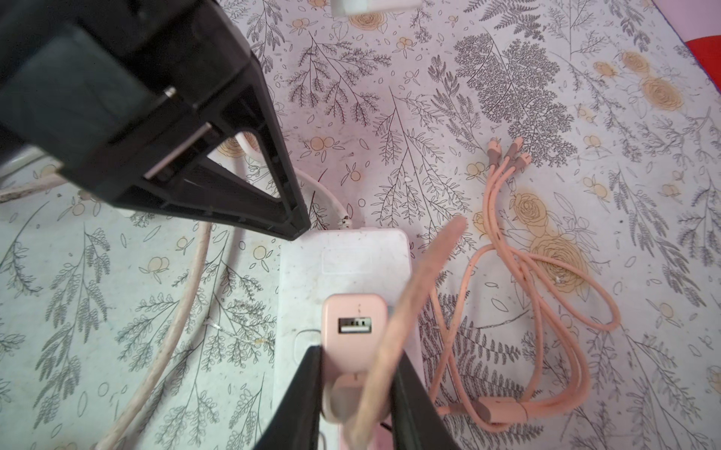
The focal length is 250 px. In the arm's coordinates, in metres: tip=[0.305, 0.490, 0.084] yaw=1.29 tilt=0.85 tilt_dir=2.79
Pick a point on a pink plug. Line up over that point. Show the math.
Pink plug: pixel (353, 311)
Spot straight below the gripper: (353, 363)
Gap right in the picture ~ -0.001 m
Gap up in the picture ~ 0.017 m
Picture right, in the arm's axes = (cos(yaw), sin(yaw)) = (cos(1.29), sin(1.29)) = (0.277, 0.961)
Picture up, in the arm's axes = (-sin(yaw), cos(yaw)) = (-0.961, 0.277)
Move = gap right * picture right + gap up * picture up = -0.001 * (0.277, 0.961) + 0.017 * (-0.961, 0.277) = (-0.017, 0.004) m
Target = tip + move = (0.305, 0.490) + (-0.017, 0.004) = (0.288, 0.494) m
Length of the move = sqrt((-0.017)**2 + 0.004**2) = 0.017 m
Lined up already (within 0.02 m)? 0.017 < 0.02, so yes
